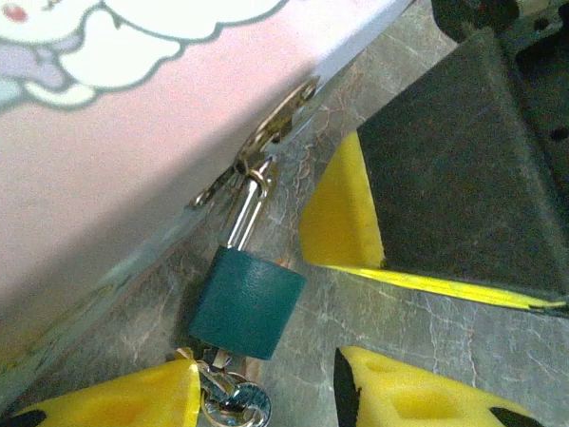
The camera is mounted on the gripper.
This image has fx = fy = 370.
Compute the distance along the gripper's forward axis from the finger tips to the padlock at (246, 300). 1.0 centimetres
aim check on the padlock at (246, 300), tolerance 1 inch Yes
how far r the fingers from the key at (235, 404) 1.2 centimetres
